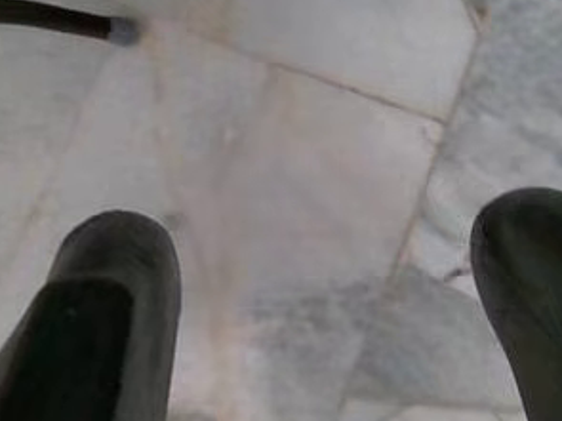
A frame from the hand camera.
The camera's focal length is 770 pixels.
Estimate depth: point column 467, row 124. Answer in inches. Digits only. 27.3
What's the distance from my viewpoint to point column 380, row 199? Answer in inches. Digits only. 26.6
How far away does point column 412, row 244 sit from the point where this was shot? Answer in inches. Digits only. 26.2
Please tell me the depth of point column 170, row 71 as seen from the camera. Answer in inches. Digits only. 27.7
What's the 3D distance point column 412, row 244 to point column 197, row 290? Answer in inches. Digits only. 7.5
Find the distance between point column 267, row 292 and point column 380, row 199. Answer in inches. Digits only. 5.0
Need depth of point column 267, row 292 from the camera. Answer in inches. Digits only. 25.9
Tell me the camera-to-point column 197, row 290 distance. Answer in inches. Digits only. 25.9
